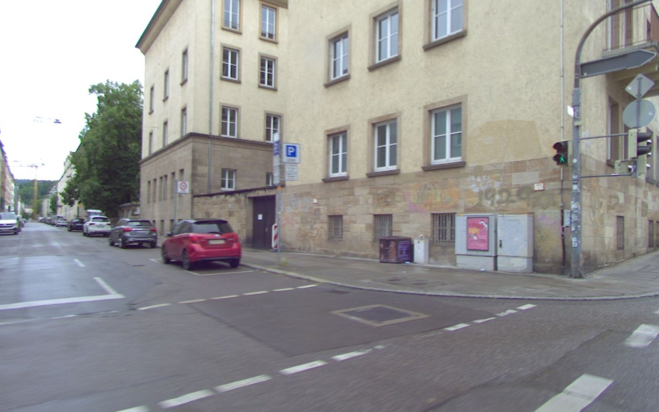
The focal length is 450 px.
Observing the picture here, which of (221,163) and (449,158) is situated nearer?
(449,158)

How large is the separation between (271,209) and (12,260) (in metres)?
10.8

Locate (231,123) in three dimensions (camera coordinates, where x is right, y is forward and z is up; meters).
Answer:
(-7.03, 31.45, 5.65)

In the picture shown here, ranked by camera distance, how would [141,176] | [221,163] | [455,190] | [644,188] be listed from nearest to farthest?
[455,190] → [644,188] → [221,163] → [141,176]

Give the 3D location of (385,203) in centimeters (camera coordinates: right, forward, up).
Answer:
(191, 1563, 7)

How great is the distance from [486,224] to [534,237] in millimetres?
1212

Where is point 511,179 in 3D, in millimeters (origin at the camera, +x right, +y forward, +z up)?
(4850, 12402, 659)

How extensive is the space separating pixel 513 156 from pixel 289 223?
994cm

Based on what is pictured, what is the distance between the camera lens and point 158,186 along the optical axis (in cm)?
3430

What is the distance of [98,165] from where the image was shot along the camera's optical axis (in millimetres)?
45730

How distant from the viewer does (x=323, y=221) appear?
1806 centimetres

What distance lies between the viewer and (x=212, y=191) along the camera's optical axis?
28.3 meters

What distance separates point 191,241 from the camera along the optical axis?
495 inches

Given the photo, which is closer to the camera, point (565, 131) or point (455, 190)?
point (565, 131)

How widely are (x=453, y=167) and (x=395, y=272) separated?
409cm

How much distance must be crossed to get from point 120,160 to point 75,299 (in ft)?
144

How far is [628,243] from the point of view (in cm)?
1410

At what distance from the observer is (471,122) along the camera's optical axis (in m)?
13.3

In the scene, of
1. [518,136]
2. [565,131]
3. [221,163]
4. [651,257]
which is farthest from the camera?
[221,163]

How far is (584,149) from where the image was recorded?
1112 cm

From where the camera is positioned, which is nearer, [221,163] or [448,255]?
[448,255]

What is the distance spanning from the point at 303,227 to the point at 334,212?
203 centimetres

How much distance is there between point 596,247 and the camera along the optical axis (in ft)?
38.1
